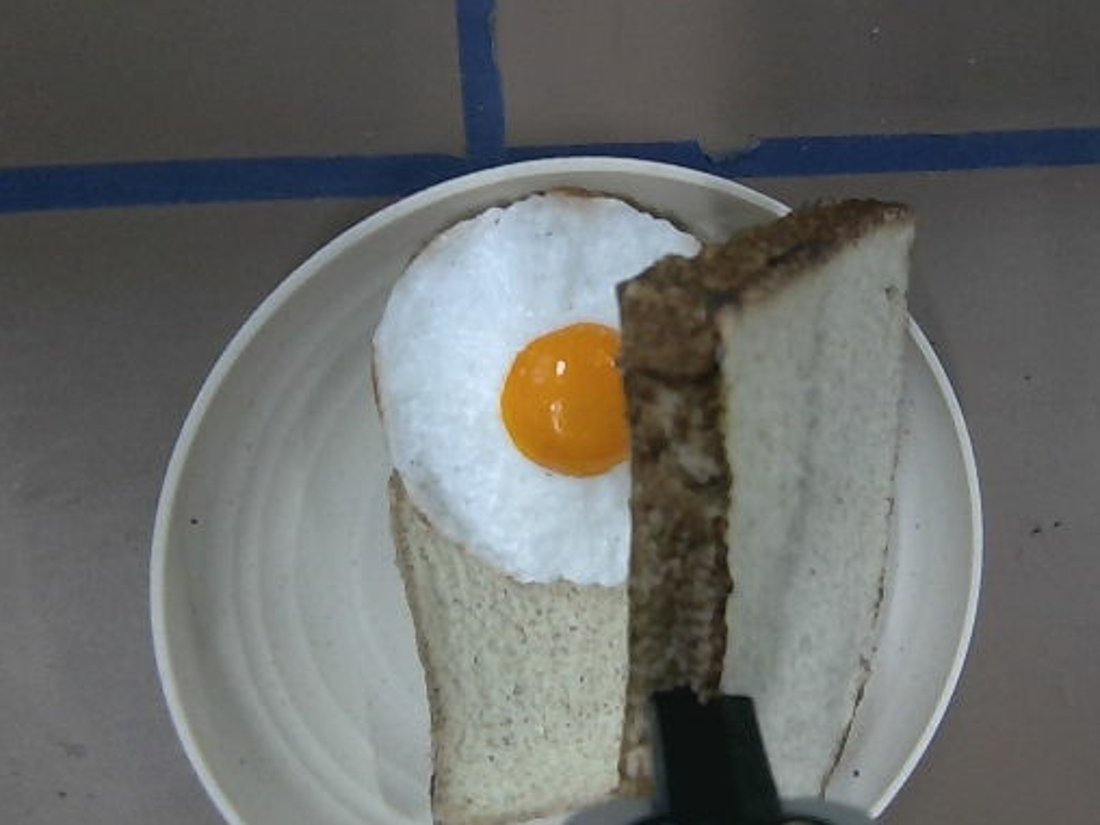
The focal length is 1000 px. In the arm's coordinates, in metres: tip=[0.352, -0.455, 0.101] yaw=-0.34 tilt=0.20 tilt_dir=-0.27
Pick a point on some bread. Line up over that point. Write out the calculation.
Bread: pixel (763, 341)
Where the gripper would land: (606, 605)
Offset right in the picture: about 0.008 m
Offset up in the picture: about 0.067 m
Picture right, in the arm's axes = (cos(yaw), sin(yaw)) = (cos(-0.34), sin(-0.34)) = (0.943, -0.333)
Picture up, in the arm's axes = (-sin(yaw), cos(yaw)) = (0.333, 0.943)
Move = offset right * picture right + offset up * picture up = 0.008 * (0.943, -0.333) + 0.067 * (0.333, 0.943) = (0.030, 0.061) m
Target = tip + move = (0.352, -0.455) + (0.030, 0.061) = (0.382, -0.394) m
Length of the move = sqrt(0.030^2 + 0.061^2) = 0.068 m
Lined up to begin with (within 0.02 m)? 0.068 >= 0.02, so no
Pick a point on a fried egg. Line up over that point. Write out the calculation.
Fried egg: pixel (494, 345)
Where the gripper would land: (606, 605)
Offset right in the picture: about -0.026 m
Offset up in the picture: about 0.065 m
Picture right, in the arm's axes = (cos(yaw), sin(yaw)) = (cos(-0.34), sin(-0.34)) = (0.943, -0.333)
Picture up, in the arm's axes = (-sin(yaw), cos(yaw)) = (0.333, 0.943)
Move = offset right * picture right + offset up * picture up = -0.026 * (0.943, -0.333) + 0.065 * (0.333, 0.943) = (-0.003, 0.070) m
Target = tip + move = (0.352, -0.455) + (-0.003, 0.070) = (0.349, -0.385) m
Length of the move = sqrt((-0.003)^2 + 0.070^2) = 0.070 m
Lined up to begin with (within 0.02 m)? 0.070 >= 0.02, so no
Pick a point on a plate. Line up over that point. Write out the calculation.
Plate: pixel (291, 676)
Where the gripper would land: (606, 605)
Offset right in the picture: about -0.076 m
Offset up in the picture: about -0.015 m
Picture right, in the arm's axes = (cos(yaw), sin(yaw)) = (cos(-0.34), sin(-0.34)) = (0.943, -0.333)
Picture up, in the arm's axes = (-sin(yaw), cos(yaw)) = (0.333, 0.943)
Move = offset right * picture right + offset up * picture up = -0.076 * (0.943, -0.333) + (-0.015) * (0.333, 0.943) = (-0.077, 0.011) m
Target = tip + move = (0.352, -0.455) + (-0.077, 0.011) = (0.275, -0.444) m
Length of the move = sqrt((-0.077)^2 + 0.011^2) = 0.078 m
Lined up to begin with (within 0.02 m)? 0.078 >= 0.02, so no
